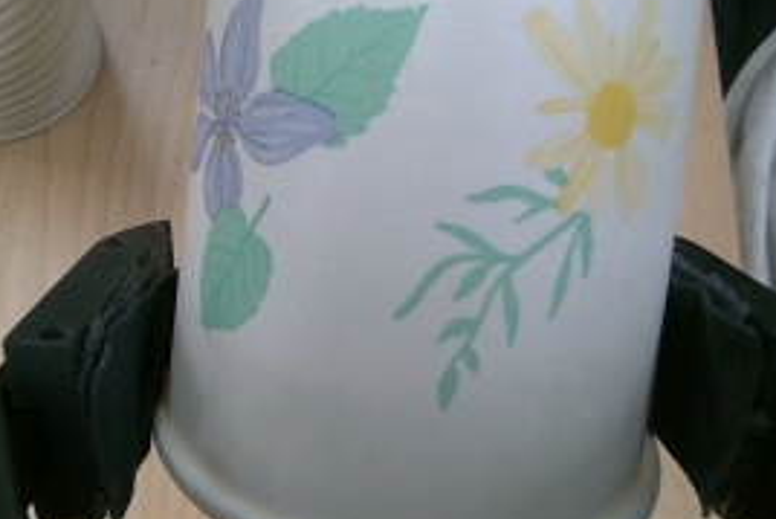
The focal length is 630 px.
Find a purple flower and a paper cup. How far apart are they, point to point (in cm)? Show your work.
Purple flower: pixel (276, 123), depth ~ 6.6 cm
Paper cup: pixel (450, 47), depth ~ 5.9 cm
Gap in the image plane ~ 1.8 cm
Depth gap = 6.6 - 5.9 = 0.7 cm
Distance = sqrt(gap in the image plane**2 + depth gap**2) = sqrt(1.8**2 + 0.7**2) = 1.9 cm
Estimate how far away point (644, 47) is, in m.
0.063
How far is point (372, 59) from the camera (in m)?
0.061
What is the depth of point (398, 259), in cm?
6.4
